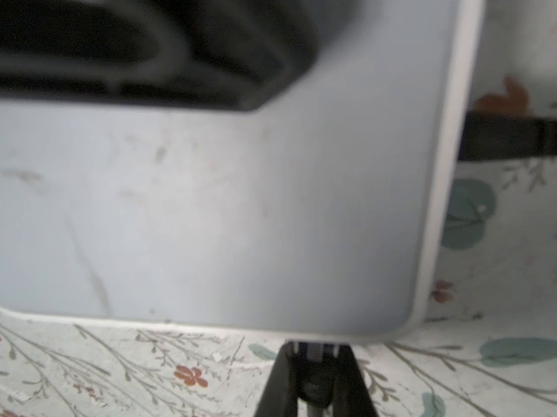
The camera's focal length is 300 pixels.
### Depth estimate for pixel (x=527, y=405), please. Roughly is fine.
10 cm.

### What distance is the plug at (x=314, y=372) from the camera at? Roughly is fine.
8 cm.

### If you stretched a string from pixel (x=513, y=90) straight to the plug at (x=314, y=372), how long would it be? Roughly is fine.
8 cm.

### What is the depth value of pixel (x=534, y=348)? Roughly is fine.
9 cm.

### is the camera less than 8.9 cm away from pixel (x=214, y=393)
No.

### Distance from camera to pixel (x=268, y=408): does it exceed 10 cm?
No.

